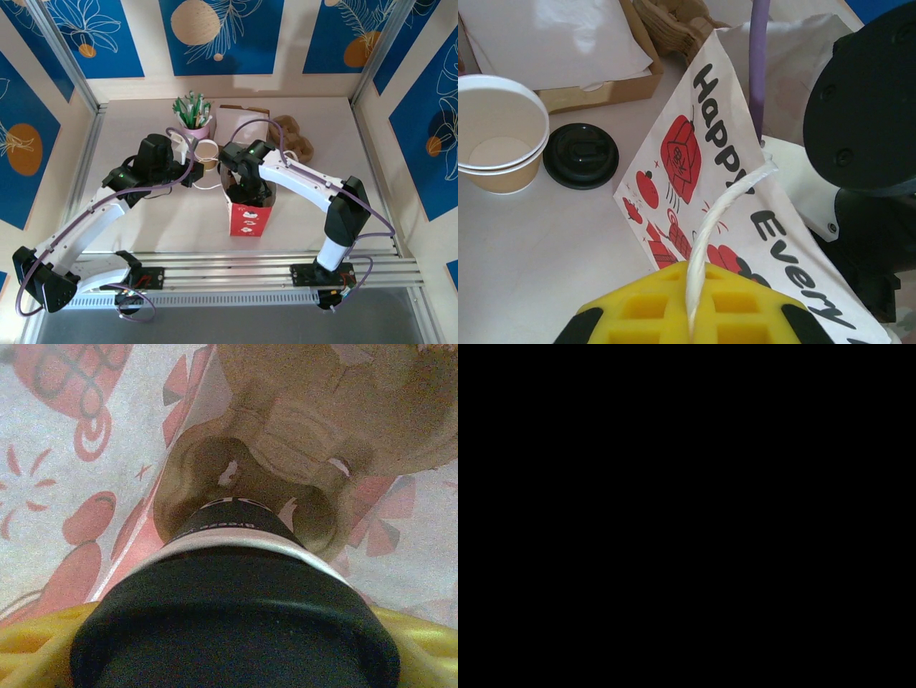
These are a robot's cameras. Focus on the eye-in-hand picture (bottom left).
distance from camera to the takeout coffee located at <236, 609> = 5.4 centimeters
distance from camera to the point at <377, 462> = 12.1 centimeters
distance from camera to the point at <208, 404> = 13.0 centimeters
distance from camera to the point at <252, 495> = 13.9 centimeters
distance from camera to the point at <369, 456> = 12.1 centimeters
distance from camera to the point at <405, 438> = 11.4 centimeters
